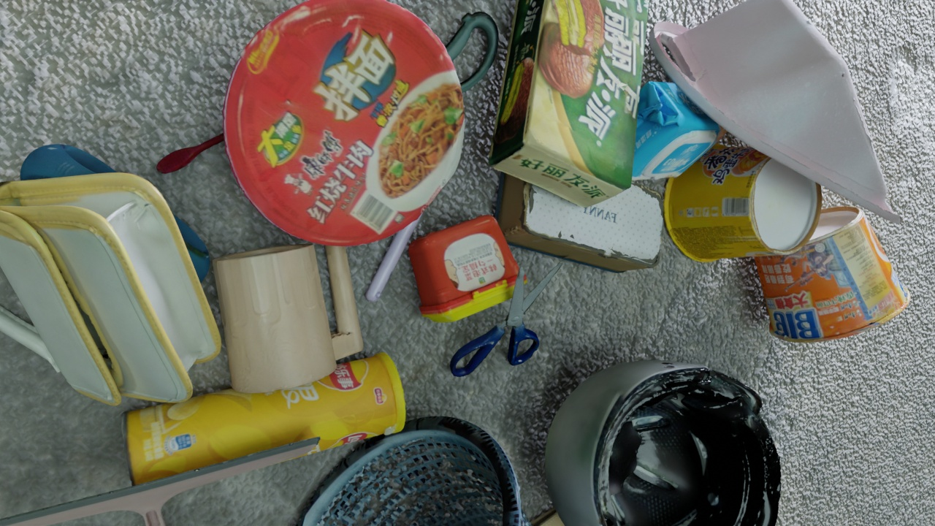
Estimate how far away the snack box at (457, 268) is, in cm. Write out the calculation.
Edges: (418, 295), (517, 262)
True size across the line of sight: about 9.4 cm
Apparent size = sqrt((517 - 418)^2 + (295 - 262)^2) = 104 px
Focal length: about 670 px
Depth = focal length * true size / apparent size = 670 * 9.4 / 104 = 60.6 cm
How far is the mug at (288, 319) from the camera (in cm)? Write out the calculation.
Edges: (278, 246), (300, 386)
True size across the line of sight: about 11.7 cm
Apparent size = sqrt((300 - 278)^2 + (386 - 246)^2) = 142 px
Depth = focal length * true size / apparent size = 670 * 11.7 / 142 = 55.2 cm
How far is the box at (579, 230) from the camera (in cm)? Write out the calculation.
Edges: (496, 215), (663, 229)
True size across the line of sight: about 16.5 cm
Apparent size = sqrt((663 - 496)^2 + (229 - 215)^2) = 168 px
Depth = focal length * true size / apparent size = 670 * 16.5 / 168 = 65.8 cm
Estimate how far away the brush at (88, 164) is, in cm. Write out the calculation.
Edges: (27, 155), (210, 259)
True size across the line of sight: about 15.3 cm
Apparent size = sqrt((210 - 27)^2 + (259 - 155)^2) = 210 px
Depth = focal length * true size / apparent size = 670 * 15.3 / 210 = 48.8 cm
